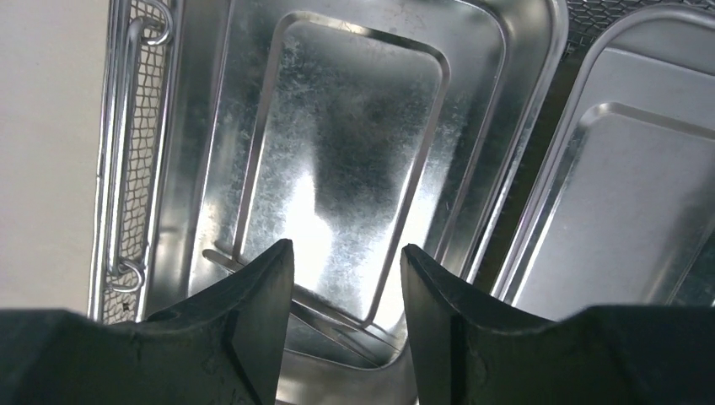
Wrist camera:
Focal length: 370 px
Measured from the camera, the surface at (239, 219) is 21.8 centimeters away.
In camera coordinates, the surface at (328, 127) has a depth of 20.0 centimeters.
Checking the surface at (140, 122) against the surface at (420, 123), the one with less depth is the surface at (140, 122).
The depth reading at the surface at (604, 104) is 19.0 centimeters.
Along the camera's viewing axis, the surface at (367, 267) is 22.2 centimeters out.
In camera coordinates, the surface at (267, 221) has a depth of 21.7 centimeters.
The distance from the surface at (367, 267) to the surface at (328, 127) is 8.6 centimeters.
